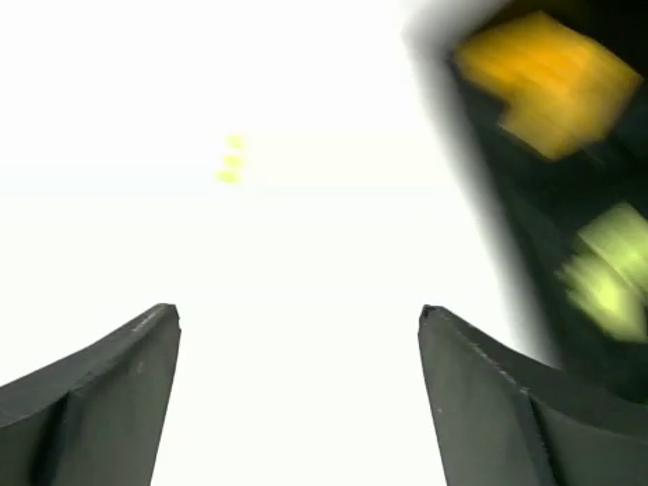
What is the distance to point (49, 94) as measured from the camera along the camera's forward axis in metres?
0.414

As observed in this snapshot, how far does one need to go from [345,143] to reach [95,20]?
0.758 ft

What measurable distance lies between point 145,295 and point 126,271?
23 millimetres

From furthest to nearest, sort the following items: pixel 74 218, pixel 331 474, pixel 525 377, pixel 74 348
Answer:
pixel 74 218
pixel 74 348
pixel 331 474
pixel 525 377

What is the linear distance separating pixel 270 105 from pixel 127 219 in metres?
0.132

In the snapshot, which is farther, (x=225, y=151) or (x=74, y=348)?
(x=225, y=151)

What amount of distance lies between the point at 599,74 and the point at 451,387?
1.154 ft

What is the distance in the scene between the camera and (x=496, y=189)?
1.128ft

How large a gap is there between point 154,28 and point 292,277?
23.2 centimetres

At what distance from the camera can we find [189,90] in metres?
0.411

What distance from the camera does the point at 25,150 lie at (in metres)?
0.401

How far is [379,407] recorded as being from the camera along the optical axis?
0.342 metres

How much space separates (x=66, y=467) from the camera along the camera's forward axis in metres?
0.080

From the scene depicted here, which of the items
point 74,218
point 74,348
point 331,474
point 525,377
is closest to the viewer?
point 525,377

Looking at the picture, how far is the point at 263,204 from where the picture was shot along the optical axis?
382mm

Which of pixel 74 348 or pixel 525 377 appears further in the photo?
pixel 74 348

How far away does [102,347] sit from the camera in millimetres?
109

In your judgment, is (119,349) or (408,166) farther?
(408,166)

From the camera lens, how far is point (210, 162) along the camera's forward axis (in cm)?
39.2

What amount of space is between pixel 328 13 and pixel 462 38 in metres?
0.106

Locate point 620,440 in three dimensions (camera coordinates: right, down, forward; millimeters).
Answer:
(30, 20, 56)

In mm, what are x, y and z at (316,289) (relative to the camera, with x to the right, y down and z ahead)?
(-5, 31, 364)

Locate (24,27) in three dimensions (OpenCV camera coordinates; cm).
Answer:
(-24.5, -17.7, 43.3)
